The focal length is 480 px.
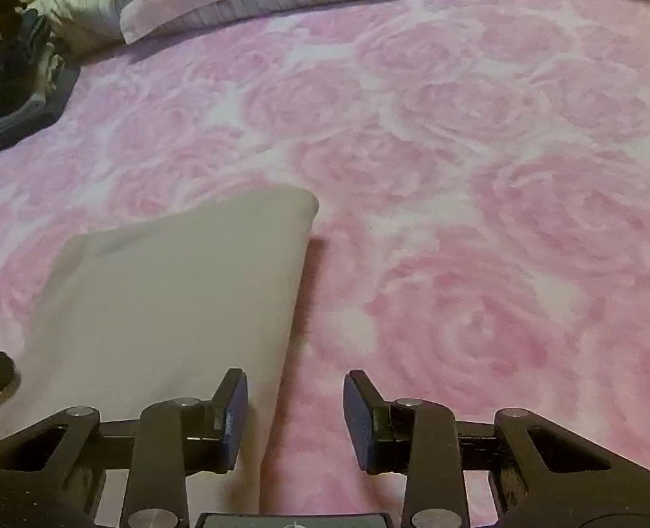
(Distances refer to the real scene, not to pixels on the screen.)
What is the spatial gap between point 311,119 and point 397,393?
26.0 centimetres

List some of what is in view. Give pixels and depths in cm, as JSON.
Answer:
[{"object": "folded grey cloth", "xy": [179, 298], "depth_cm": 23.3}, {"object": "pink rose-patterned fleece bedspread", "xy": [522, 181], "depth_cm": 28.0}]

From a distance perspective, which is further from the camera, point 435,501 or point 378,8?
point 378,8

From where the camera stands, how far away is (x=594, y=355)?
18.5 cm

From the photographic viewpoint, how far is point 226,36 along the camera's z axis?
0.586 metres

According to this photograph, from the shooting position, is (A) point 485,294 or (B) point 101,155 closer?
(A) point 485,294

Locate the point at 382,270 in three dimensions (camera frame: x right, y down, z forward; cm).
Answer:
(2.9, 0.3, 24.8)

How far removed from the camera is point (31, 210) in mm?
395

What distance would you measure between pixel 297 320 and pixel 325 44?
0.368 m

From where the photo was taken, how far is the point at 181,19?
61.1 centimetres

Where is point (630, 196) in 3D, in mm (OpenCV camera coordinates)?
(186, -40, 248)

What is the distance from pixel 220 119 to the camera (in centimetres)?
42.3

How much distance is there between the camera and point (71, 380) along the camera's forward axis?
19.4 cm

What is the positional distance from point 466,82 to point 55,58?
2.053ft

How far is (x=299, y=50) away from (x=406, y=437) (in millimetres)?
483

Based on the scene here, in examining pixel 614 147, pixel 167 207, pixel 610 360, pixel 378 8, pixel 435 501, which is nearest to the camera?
pixel 435 501

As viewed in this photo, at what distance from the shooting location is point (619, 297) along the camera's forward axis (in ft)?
0.665

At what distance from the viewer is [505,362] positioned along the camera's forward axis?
19.5 cm
